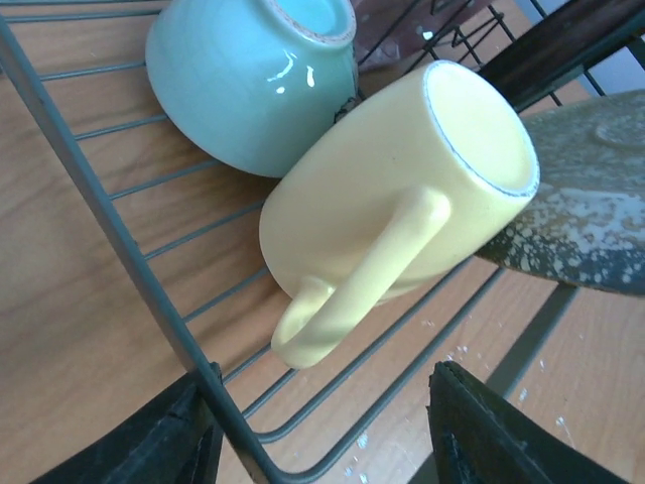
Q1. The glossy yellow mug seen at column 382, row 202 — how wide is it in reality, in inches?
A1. Somewhere near 2.4 inches.

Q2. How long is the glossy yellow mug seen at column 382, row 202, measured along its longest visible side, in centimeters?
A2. 10.7 centimeters or so.

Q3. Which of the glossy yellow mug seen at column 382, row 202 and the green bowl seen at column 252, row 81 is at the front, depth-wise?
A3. The glossy yellow mug is closer to the camera.

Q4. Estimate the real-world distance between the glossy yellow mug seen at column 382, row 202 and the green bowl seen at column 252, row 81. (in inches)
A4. I get 3.4 inches.

